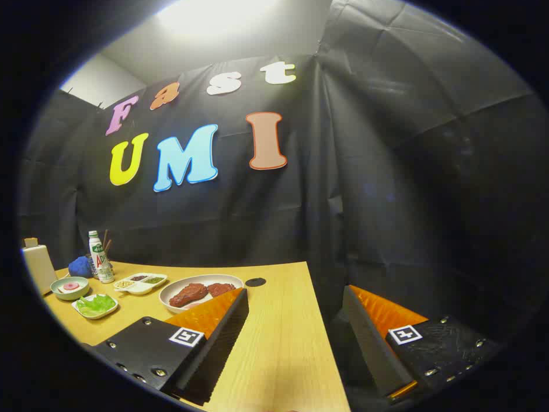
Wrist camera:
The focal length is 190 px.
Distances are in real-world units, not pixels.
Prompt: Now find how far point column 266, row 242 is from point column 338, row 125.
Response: around 52.7 cm

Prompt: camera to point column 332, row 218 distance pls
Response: around 61.8 cm

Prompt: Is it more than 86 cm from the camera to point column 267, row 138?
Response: no

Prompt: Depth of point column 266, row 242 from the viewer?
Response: around 63.8 cm

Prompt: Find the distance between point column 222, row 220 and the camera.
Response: around 66.5 cm

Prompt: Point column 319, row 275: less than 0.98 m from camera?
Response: yes

